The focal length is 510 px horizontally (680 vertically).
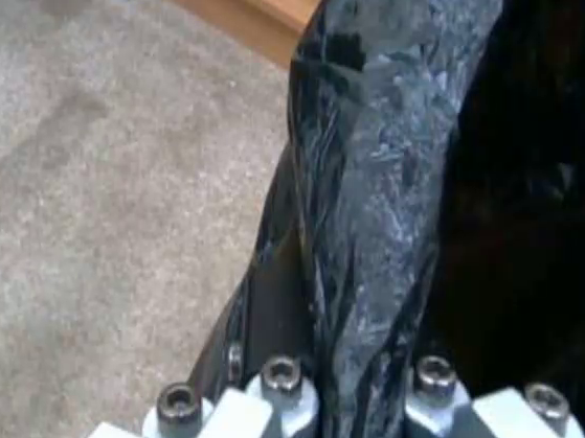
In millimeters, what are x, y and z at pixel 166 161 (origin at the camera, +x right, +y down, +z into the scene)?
(-140, -48, 570)

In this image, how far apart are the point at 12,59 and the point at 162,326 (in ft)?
1.047

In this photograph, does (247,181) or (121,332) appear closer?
(121,332)

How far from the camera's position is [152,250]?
501mm

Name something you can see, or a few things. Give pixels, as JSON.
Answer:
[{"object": "black bag", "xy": [373, 193]}]

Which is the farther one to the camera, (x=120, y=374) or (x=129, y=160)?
(x=129, y=160)

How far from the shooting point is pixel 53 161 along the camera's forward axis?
523 millimetres

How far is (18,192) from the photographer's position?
48.9 cm

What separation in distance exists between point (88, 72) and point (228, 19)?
0.203 m

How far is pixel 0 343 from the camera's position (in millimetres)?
407

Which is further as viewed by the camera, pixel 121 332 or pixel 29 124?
pixel 29 124

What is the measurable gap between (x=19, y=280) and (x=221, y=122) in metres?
0.274

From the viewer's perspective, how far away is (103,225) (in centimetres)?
49.8

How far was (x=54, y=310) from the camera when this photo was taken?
437 mm

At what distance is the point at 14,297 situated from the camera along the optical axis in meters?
0.431

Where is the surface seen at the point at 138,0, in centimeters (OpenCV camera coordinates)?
(-21.3, -22.7, 71.2)

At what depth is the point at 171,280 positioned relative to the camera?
19.23 inches

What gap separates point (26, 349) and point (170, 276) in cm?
13.5
